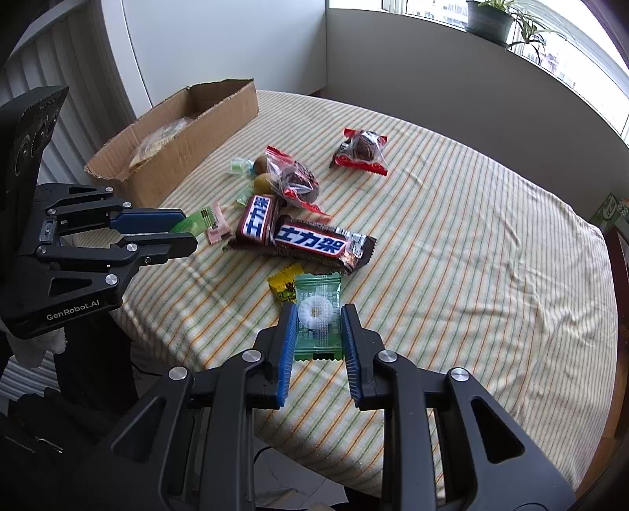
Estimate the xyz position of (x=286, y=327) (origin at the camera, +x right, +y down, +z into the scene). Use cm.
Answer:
(-1.2, 3.4, 9.9)

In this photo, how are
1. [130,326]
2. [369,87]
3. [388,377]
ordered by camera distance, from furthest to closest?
1. [369,87]
2. [130,326]
3. [388,377]

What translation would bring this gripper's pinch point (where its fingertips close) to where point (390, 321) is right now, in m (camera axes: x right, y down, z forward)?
(0.053, 0.016, 0.035)

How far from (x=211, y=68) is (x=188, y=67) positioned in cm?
6.0

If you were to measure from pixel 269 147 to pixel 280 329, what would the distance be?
7.39 inches

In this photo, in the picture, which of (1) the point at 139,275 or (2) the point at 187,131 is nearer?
(1) the point at 139,275

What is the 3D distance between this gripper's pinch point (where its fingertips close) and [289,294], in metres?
0.05

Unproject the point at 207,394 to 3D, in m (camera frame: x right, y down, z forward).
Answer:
(-0.035, 0.047, 0.062)

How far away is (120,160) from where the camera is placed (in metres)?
0.28

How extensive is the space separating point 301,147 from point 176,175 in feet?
0.52

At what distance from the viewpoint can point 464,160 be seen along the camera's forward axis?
0.901 feet

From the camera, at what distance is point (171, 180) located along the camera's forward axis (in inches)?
9.44

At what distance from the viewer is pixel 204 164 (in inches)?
10.88

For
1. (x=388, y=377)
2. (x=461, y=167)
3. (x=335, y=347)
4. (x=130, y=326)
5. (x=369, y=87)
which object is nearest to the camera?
(x=388, y=377)

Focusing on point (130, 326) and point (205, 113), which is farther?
point (205, 113)

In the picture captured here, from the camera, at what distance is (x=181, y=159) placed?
24.0 centimetres

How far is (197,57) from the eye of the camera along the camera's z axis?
32.8cm

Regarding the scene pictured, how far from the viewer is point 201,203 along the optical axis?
0.24 metres

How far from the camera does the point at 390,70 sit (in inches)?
22.80

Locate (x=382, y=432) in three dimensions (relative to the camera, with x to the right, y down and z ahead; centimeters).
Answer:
(4.3, 12.0, 12.0)

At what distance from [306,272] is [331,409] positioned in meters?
0.10

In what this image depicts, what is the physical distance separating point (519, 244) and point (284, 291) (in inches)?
9.84

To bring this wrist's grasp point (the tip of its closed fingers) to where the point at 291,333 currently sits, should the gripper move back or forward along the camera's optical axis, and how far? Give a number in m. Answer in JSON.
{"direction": "back", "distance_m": 0.029}

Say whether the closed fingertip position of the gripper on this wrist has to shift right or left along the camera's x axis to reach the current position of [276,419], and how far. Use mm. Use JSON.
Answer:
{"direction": "left", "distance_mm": 26}

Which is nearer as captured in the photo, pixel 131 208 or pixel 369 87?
pixel 131 208

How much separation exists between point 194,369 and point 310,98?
433mm

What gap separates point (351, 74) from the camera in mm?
659
